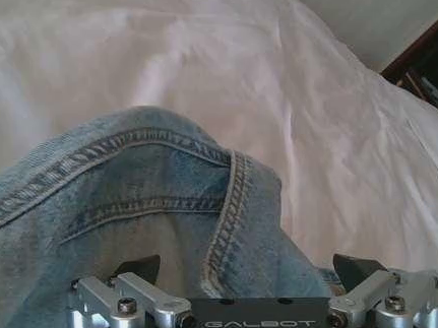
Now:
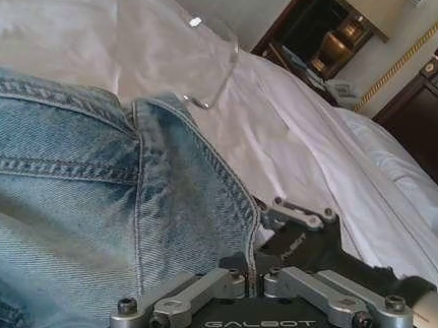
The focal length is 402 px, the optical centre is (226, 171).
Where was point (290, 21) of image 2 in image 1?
[425, 49]
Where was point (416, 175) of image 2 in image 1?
out of view
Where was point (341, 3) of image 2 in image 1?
out of view
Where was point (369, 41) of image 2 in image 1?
out of view
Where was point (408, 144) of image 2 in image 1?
out of view
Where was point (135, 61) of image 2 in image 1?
[301, 95]
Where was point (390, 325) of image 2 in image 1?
on the gripper
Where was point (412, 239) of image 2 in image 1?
out of view
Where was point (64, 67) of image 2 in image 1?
[239, 102]
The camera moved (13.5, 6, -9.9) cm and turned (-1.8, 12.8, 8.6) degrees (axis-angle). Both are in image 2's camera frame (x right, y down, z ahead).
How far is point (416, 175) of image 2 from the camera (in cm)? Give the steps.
Match in image 1: out of view, so can't triangulate
Estimated depth ~ 172.7 cm
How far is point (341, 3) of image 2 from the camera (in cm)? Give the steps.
Match in image 1: out of view, so can't triangulate
Estimated depth ~ 243.1 cm
